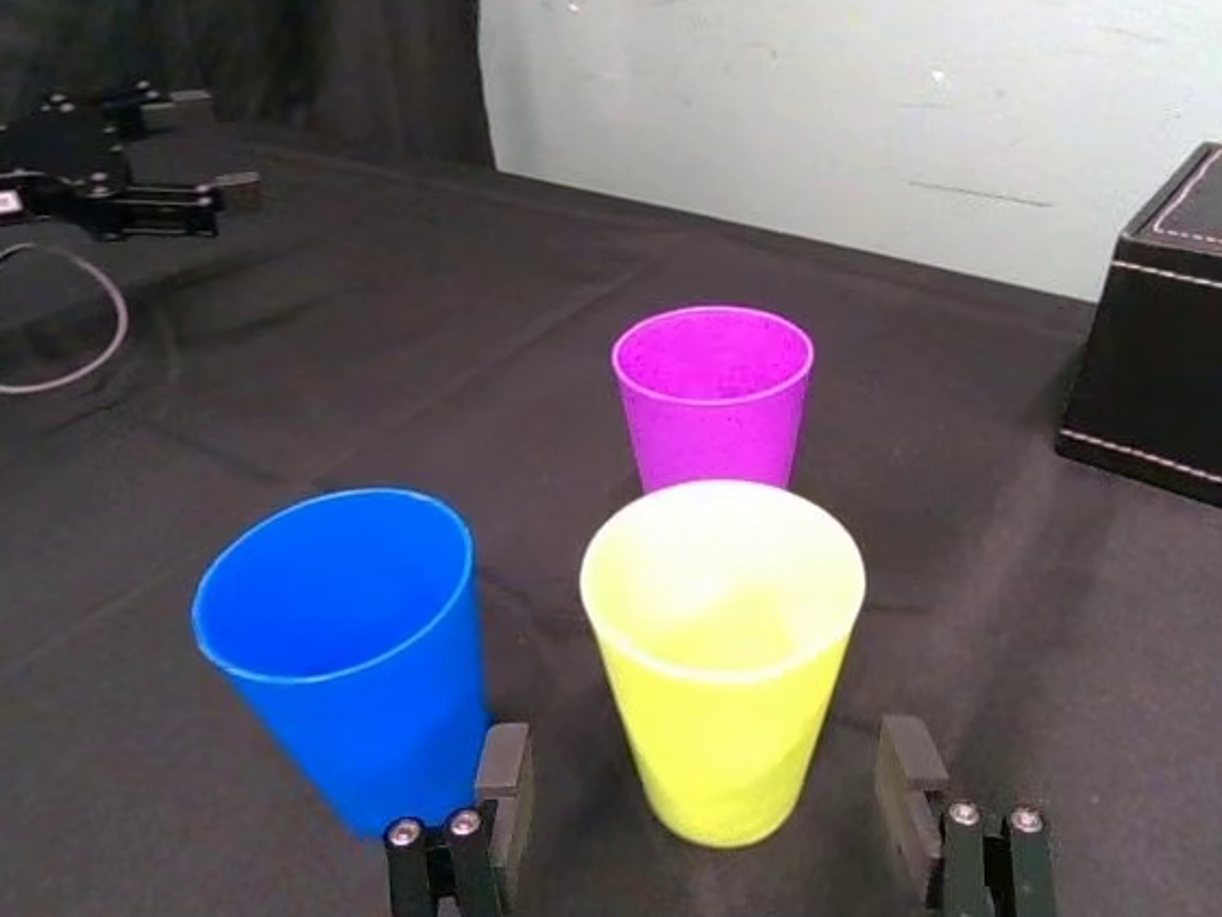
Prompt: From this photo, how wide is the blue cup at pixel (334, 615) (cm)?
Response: 5.5 cm

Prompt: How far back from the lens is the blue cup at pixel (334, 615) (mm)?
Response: 237 mm

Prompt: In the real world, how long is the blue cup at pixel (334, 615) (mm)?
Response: 90 mm

